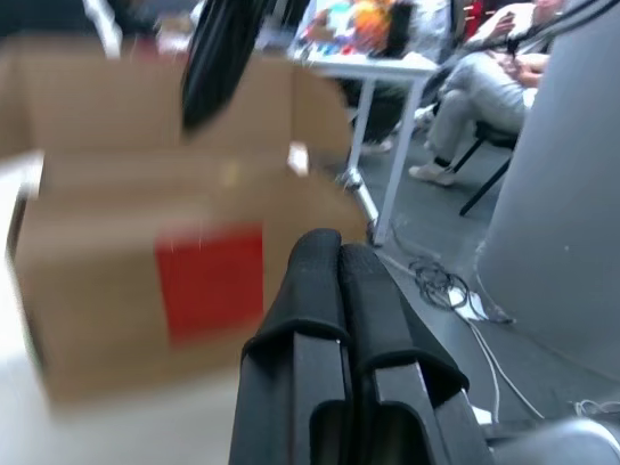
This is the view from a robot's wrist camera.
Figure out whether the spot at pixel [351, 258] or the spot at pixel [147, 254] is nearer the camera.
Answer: The spot at pixel [351, 258].
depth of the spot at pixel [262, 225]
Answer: 21 cm.
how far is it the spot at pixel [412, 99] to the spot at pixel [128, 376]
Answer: 141 cm.
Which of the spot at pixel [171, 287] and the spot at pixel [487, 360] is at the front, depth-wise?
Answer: The spot at pixel [171, 287].
